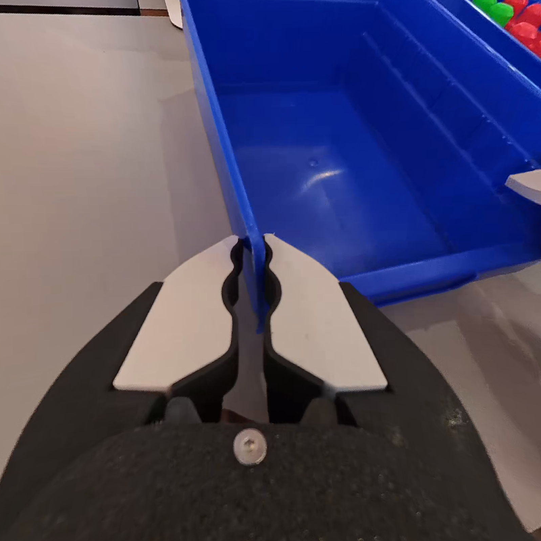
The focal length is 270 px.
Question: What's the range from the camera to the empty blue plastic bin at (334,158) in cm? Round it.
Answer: 27

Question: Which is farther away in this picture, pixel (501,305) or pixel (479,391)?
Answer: pixel (501,305)

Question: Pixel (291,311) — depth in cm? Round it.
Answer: 8

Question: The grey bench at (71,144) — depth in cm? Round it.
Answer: 23

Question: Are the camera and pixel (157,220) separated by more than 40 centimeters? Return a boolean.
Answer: false

